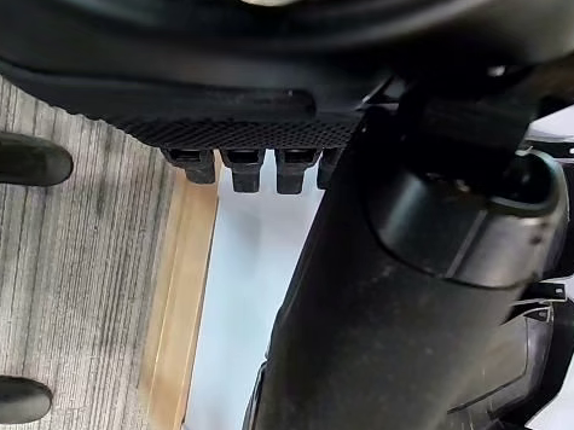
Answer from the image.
Is the point at <282, 396> less than 0.072 metres from the camera? Format: JSON
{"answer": false}
Depth-wise, the point at <27, 100> or the point at <412, 247>: which comes first? Format: JSON
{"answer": "point at <412, 247>"}
Straight-line distance, the point at <155, 92> to the point at <282, 396>? I need it in m. Format: JSON
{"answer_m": 0.078}
Give the depth of the point at <175, 152> relative to the camera. I need it in m. Format: JSON
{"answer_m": 0.122}
Which is closest to the camera between the point at <155, 92> and the point at <137, 285>? Format: JSON
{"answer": "point at <155, 92>"}
Distance of the point at <411, 269> from the lens? I need it in m. Format: JSON
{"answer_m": 0.068}
